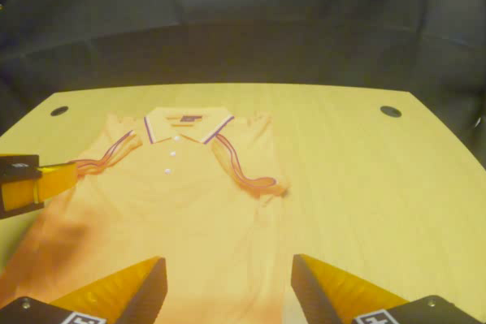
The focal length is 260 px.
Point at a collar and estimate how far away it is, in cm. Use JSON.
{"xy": [207, 119], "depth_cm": 51.2}
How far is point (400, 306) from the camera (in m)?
0.07
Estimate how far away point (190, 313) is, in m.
0.21
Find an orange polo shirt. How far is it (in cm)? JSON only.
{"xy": [175, 196], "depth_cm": 35.0}
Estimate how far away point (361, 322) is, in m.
0.06
